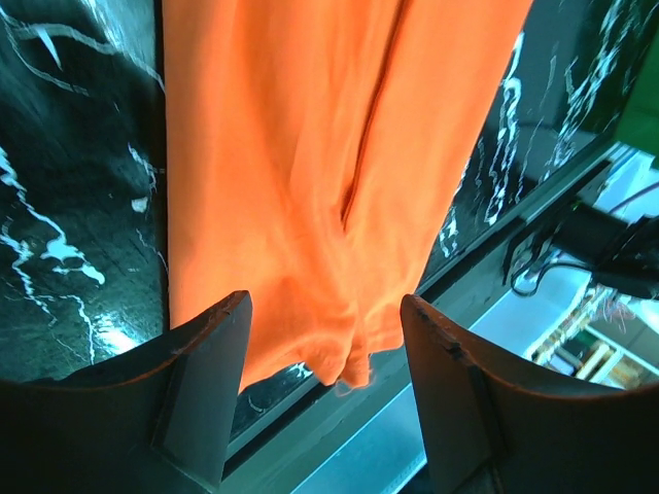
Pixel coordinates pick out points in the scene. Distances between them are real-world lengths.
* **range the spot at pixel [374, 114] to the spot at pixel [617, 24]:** 10.7 in.
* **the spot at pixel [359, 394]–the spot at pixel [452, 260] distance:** 6.0 in.
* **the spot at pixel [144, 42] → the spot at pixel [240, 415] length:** 9.2 in.
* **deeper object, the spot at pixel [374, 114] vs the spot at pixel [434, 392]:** The spot at pixel [374, 114].
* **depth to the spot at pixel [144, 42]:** 4.9 in.
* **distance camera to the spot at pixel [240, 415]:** 10.8 in.
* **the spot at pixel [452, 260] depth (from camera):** 14.4 in.
